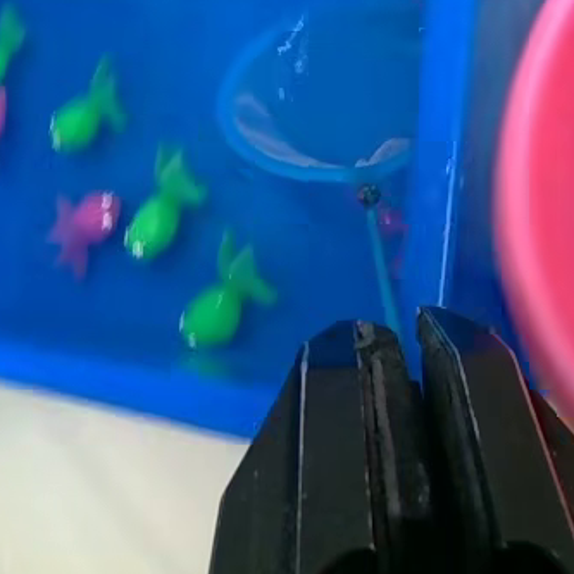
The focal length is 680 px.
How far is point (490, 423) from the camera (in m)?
0.064
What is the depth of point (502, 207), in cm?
10.0
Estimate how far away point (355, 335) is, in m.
0.081
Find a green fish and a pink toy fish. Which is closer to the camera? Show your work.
Green fish: at (212, 316), depth: about 20.1 cm
Pink toy fish: at (81, 228), depth: about 24.0 cm
Compare the depths: 20.1 < 24.0
Answer: green fish
